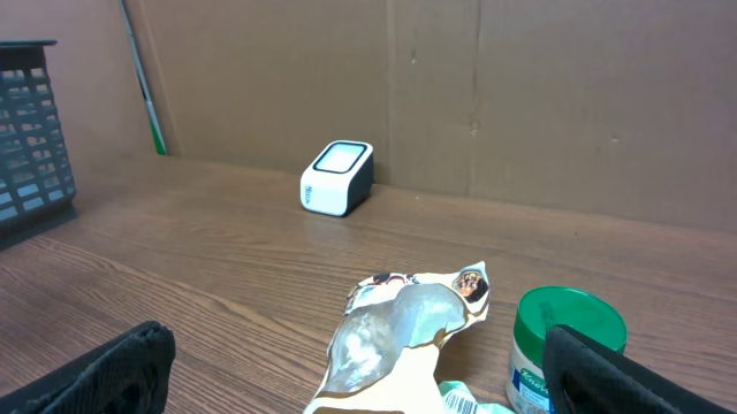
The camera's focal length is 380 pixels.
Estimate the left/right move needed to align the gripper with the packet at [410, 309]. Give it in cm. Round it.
I'd say 3 centimetres right.
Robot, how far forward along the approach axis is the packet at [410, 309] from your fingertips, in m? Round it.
The packet at [410, 309]: 0.16 metres.
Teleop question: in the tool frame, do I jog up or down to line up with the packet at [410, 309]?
Move down.
